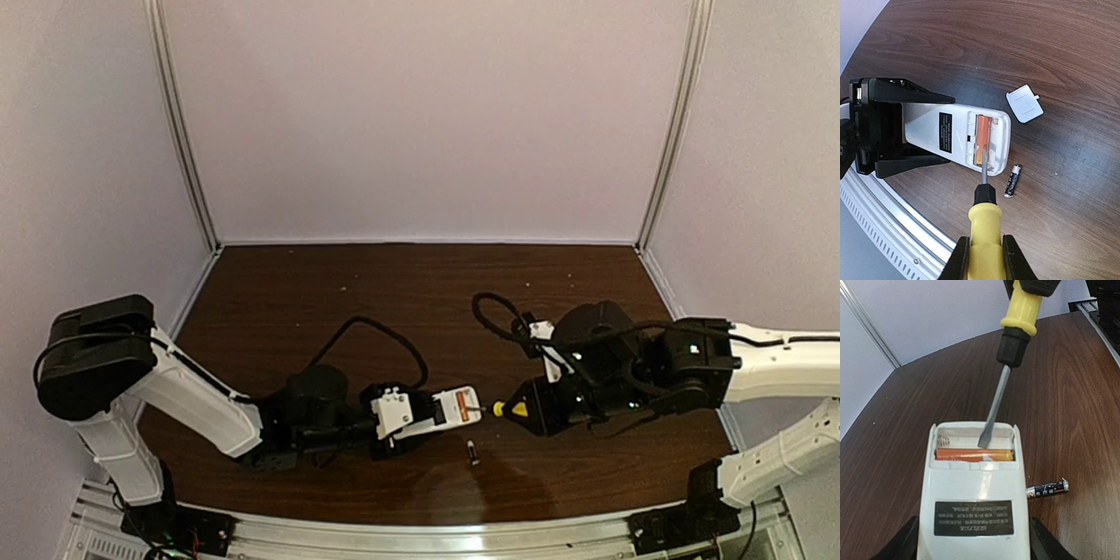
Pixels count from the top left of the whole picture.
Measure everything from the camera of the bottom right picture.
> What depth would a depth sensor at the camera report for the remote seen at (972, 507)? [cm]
8.6
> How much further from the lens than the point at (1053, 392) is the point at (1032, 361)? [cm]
7.7
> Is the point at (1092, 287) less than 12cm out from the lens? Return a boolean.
False
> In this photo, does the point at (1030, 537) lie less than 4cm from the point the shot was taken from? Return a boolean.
False
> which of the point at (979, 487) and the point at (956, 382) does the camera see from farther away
point at (956, 382)
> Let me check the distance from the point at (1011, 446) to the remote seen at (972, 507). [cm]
4.4
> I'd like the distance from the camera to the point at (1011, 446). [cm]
11.5
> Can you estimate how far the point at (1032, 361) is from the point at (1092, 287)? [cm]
18.9
